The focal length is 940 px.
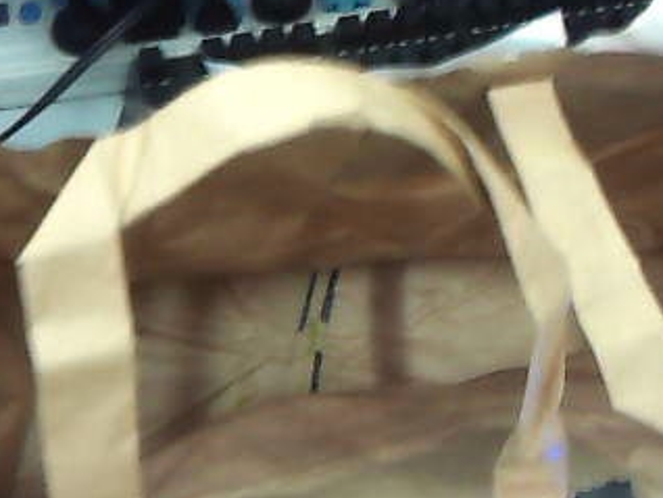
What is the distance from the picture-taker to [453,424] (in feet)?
0.95

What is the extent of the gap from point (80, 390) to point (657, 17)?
0.17 m

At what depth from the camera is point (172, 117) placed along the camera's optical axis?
0.579ft

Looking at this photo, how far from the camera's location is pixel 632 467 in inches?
9.81

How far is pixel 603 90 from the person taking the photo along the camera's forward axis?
27.1 cm

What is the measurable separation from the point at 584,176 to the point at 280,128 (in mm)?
96

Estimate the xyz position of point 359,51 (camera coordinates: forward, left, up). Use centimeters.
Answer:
(59.0, -1.7, 12.2)

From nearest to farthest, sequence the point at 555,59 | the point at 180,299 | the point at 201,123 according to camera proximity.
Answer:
the point at 201,123 < the point at 555,59 < the point at 180,299

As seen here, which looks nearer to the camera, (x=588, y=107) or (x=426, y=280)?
(x=588, y=107)

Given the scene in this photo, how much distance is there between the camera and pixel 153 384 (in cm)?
48.0

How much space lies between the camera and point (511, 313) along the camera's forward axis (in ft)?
1.67

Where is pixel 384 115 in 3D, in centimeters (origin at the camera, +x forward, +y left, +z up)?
(18.0, -1.0, 2.5)

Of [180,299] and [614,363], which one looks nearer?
[614,363]

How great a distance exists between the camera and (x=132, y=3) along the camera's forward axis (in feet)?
1.95

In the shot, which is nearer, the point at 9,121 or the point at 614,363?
the point at 614,363

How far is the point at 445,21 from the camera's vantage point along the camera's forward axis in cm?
60.3

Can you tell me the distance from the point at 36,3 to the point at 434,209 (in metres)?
0.38

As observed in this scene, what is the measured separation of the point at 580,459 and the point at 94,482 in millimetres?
126

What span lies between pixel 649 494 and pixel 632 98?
0.11 meters

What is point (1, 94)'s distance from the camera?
59.4cm

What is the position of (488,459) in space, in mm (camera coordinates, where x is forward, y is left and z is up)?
(258, -42, -57)

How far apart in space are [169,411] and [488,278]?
0.606 ft

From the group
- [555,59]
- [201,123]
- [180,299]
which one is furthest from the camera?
[180,299]
